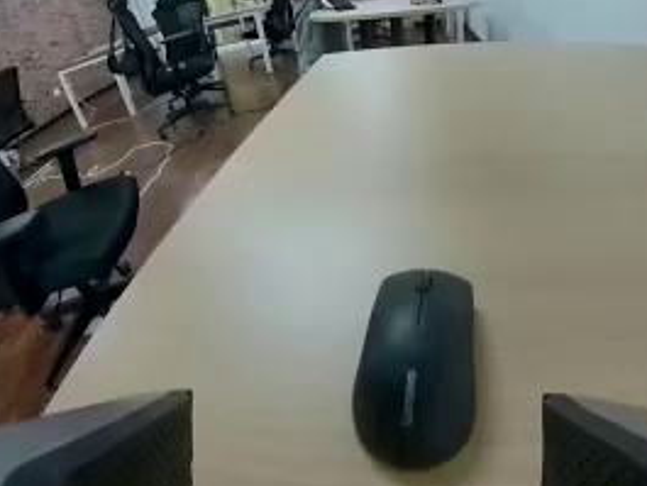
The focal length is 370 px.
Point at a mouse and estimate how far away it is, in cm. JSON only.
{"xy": [416, 355], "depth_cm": 16.0}
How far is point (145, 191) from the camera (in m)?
2.161
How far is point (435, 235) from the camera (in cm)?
28.4
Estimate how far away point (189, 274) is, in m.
0.283
